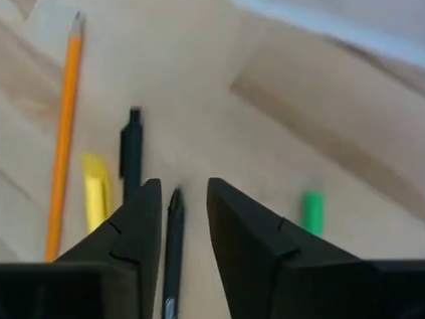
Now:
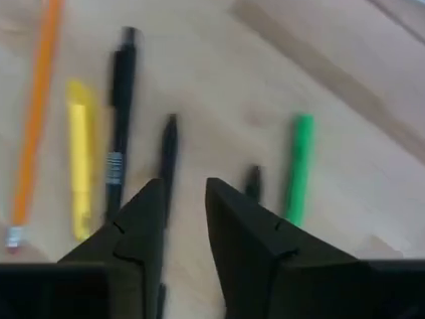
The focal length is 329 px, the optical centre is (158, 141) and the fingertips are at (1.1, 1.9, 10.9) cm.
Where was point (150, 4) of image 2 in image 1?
[155, 84]
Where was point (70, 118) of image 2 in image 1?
[86, 190]
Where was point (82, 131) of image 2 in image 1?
[96, 202]
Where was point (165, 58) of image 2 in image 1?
[170, 134]
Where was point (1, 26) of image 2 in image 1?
[33, 108]
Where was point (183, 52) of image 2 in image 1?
[187, 128]
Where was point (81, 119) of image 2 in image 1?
[95, 189]
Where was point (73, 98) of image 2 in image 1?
[89, 170]
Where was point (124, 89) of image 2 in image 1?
[131, 164]
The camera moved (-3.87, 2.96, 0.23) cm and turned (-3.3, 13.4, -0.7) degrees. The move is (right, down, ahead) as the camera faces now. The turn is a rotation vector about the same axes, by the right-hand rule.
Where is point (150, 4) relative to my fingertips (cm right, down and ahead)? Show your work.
Same point in image 1: (155, 84)
Lens distortion: small
Without the rotation = (155, 84) rotated by (3.3, -13.4, 0.7) degrees = (77, 62)
Parallax in x = 77 − 150 = -73 px
Pixels from centre = 77 − 158 = -81 px
Depth = (focal length × move right − pixels from centre × move ahead) / parallax = (329 × (-3.87) − (-81) × 0.23) / (-73) = (-1273.23 − (-18.63)) / (-73) = -1254.6 / (-73) = 17.2 cm
Right of the camera = (x − centre x) × depth / focal length = (150 − 158) × 17.2 / 329 = -0.4 cm
Down from the camera = (y − centre y) × depth / focal length = (4 − 141) × 17.2 / 329 = -7.2 cm
Offset = (right, down, depth) − fingertips = (-0.4, -7.2, 17.2) − (1.1, 1.9, 10.9) = (-1.5, -9.1, 6.3) cm
Between the fingers? no
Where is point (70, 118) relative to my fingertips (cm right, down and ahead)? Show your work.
Same point in image 1: (86, 190)
Lens distortion: small
Without the rotation = (86, 190) rotated by (3.3, -13.4, 0.7) degrees = (0, 173)
Parallax in x = 0 − 70 = -70 px
Pixels from centre = 0 − 158 = -158 px
Depth = (focal length × move right − pixels from centre × move ahead) / parallax = (329 × (-3.87) − (-158) × 0.23) / (-70) = (-1273.23 − (-36.34)) / (-70) = -1236.89 / (-70) = 17.7 cm
Right of the camera = (x − centre x) × depth / focal length = (70 − 158) × 17.7 / 329 = -4.7 cm
Down from the camera = (y − centre y) × depth / focal length = (118 − 141) × 17.7 / 329 = -1.2 cm
Offset = (right, down, depth) − fingertips = (-4.7, -1.2, 17.7) − (1.1, 1.9, 10.9) = (-5.8, -3.1, 6.8) cm
Between the fingers? no
